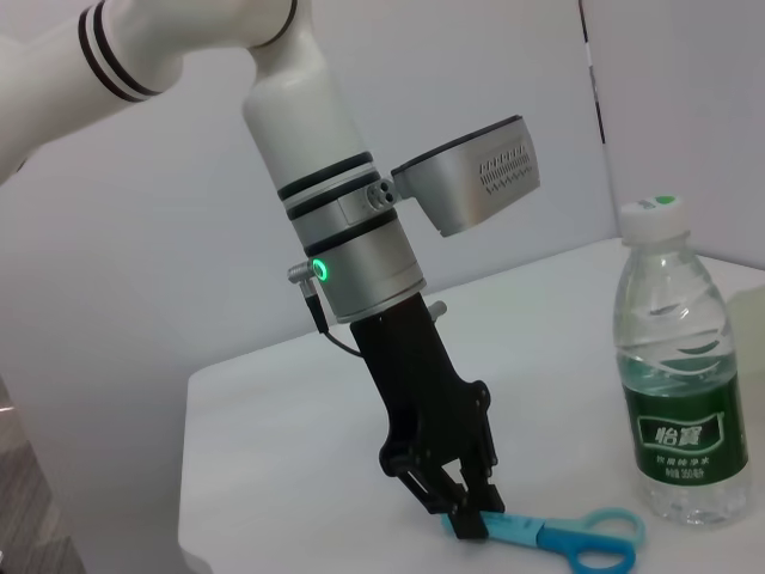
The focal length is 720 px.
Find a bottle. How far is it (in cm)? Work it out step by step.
Pixel: (672, 408)
Endpoints: (648, 199), (707, 524)
Apparent size = √((707 − 648)² + (524 − 199)²) = 330 px
True size ≈ 18.1 cm
Distance = focal length × true size ÷ apparent size = 720 × 18.1 ÷ 330 = 39.5 cm
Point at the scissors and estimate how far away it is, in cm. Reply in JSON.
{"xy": [574, 533], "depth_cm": 41.4}
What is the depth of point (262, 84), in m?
0.391
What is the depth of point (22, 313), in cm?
87.4
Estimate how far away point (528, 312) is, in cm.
81.0
